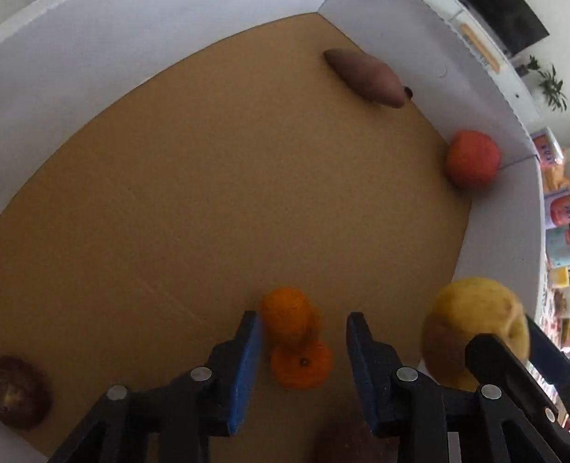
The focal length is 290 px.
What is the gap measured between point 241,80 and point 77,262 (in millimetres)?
160

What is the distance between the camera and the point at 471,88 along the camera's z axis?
0.22m

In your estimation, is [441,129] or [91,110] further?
[441,129]

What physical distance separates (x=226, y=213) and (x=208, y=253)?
2.6 cm

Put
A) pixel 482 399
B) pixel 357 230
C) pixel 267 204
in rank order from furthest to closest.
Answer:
pixel 357 230, pixel 267 204, pixel 482 399

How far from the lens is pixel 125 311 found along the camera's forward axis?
0.409 ft

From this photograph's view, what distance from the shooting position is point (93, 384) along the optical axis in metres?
0.11

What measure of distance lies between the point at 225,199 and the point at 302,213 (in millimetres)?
50

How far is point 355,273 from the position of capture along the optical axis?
188 mm

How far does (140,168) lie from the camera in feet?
0.47

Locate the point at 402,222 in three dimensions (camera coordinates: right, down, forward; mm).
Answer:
(96, -8, 220)

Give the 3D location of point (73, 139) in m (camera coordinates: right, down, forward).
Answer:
(-0.126, -0.056, 0.129)

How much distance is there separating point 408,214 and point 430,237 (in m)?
0.03

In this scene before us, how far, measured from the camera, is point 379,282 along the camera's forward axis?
0.641 feet

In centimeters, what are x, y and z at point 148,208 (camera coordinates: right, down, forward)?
(-7.4, -1.3, 14.2)

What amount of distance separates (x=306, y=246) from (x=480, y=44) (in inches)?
100.61

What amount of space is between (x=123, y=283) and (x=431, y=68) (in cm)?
31.9

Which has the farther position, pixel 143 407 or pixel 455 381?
pixel 455 381

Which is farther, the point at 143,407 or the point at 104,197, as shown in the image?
the point at 104,197

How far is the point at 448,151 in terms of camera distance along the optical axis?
0.28 meters

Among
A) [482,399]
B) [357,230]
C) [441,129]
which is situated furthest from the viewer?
[441,129]

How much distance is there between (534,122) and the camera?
171.5 centimetres

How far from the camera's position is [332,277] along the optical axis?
180 mm
